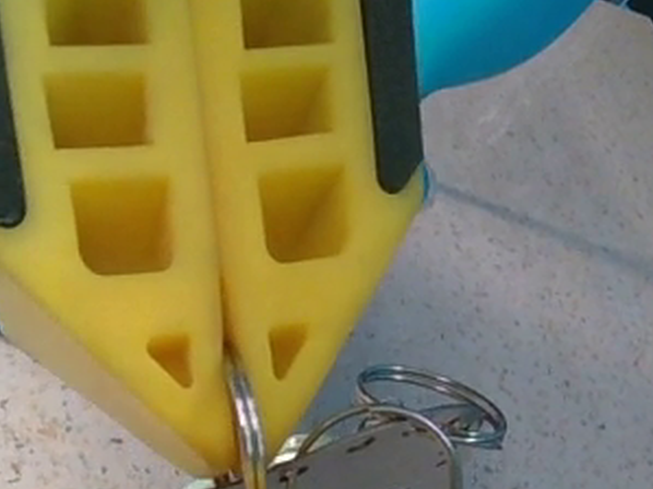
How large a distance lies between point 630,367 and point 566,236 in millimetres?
90

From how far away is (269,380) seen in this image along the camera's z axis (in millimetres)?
95

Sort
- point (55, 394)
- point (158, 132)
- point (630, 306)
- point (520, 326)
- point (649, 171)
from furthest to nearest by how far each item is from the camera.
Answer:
point (649, 171) → point (630, 306) → point (520, 326) → point (55, 394) → point (158, 132)

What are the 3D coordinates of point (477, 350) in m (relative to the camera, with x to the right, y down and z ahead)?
(0.072, 0.052, 0.418)

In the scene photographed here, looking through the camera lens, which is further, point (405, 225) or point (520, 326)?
point (520, 326)

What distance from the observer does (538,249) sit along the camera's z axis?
495 mm

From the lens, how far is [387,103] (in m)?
0.099

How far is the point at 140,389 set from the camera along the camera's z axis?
89 millimetres

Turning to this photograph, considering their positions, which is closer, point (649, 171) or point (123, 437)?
point (123, 437)

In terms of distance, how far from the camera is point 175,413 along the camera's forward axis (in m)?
0.091

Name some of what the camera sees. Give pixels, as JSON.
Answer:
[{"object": "thin silver keyring", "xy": [250, 435]}]

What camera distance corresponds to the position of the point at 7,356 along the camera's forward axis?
298 millimetres

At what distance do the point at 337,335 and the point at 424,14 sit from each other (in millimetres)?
316

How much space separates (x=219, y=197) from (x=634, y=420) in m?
0.397

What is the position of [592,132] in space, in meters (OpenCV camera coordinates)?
(0.185, -0.078, 0.618)

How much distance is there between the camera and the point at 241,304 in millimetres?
93

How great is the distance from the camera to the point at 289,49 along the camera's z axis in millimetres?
96
